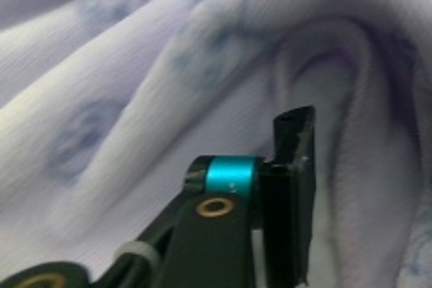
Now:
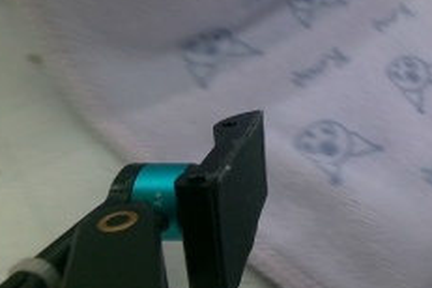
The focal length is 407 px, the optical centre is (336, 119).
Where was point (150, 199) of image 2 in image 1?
on the gripper
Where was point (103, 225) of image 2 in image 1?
on the gripper
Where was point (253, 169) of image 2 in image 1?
on the gripper
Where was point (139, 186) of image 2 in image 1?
on the gripper
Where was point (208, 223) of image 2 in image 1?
on the gripper
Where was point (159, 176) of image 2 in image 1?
on the gripper
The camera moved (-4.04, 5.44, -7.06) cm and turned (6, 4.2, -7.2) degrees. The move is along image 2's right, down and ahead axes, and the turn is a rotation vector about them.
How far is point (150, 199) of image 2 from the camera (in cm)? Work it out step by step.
Match in image 1: it moves with the camera, so can't triangulate
Depth ≈ 7.4 cm
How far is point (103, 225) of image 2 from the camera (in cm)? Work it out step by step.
Match in image 1: it moves with the camera, so can't triangulate
Depth ≈ 6.3 cm
